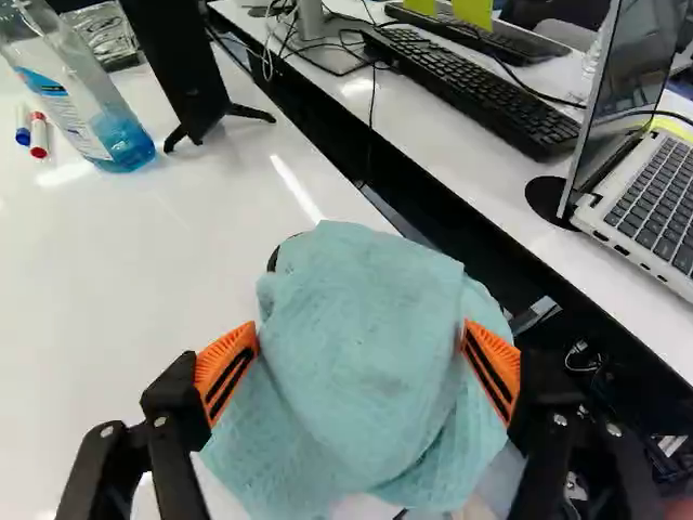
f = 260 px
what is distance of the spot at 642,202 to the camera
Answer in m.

0.275 m

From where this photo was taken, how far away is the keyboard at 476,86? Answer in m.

0.387 m

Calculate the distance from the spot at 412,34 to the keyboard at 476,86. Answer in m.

0.231 m

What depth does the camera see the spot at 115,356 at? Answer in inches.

7.9 in

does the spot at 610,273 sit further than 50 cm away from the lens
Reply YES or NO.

NO

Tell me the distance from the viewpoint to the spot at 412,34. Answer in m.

0.502 m

